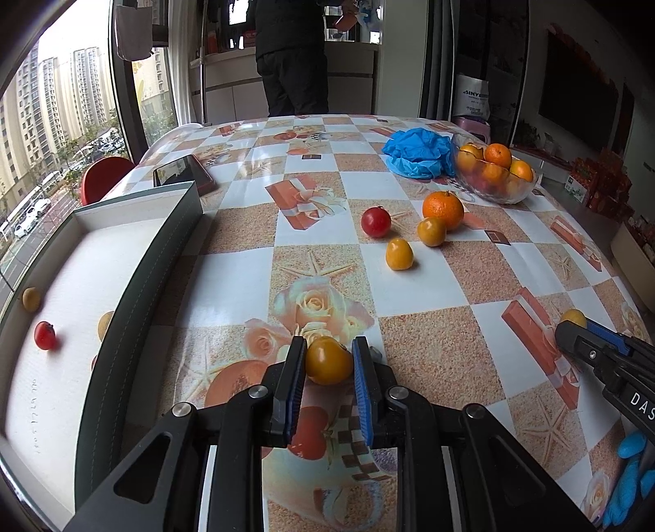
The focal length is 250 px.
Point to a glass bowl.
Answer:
[493,180]

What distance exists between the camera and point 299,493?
3.13 inches

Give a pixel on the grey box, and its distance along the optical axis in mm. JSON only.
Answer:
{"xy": [156, 262], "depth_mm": 141}

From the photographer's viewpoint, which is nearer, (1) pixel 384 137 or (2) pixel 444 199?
(2) pixel 444 199

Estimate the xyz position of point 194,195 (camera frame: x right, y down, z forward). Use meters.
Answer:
(-0.121, -0.075, 0.193)

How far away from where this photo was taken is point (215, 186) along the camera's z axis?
10.26 inches

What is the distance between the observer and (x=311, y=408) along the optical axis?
0.108 m

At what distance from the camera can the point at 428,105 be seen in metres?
1.191

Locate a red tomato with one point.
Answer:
(45,336)

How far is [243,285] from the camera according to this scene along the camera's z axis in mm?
158

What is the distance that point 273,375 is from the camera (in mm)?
94

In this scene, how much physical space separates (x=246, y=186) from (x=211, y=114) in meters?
1.486

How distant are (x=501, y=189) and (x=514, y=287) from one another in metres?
0.134

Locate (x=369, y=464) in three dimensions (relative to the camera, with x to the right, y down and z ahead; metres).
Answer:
(0.018, 0.082, 0.089)

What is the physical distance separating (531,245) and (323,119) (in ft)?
1.591

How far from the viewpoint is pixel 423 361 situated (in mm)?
124

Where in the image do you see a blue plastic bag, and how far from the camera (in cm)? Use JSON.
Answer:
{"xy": [418, 152], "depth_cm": 26.8}

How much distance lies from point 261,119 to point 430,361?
61.9cm

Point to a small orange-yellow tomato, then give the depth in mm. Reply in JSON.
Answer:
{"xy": [328, 360], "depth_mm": 107}

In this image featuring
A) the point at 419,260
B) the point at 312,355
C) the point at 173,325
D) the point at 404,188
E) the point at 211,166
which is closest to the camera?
the point at 312,355

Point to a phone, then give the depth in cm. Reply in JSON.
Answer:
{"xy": [182, 172], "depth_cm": 28.1}

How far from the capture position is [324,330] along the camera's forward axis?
137 millimetres

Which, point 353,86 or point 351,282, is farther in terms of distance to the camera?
point 353,86
